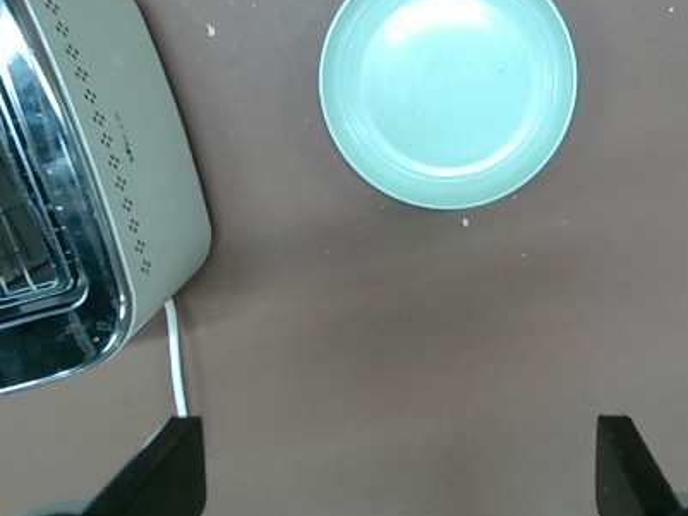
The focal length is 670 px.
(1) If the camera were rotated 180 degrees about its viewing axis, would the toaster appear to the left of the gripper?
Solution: No
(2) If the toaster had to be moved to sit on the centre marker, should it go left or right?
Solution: Right
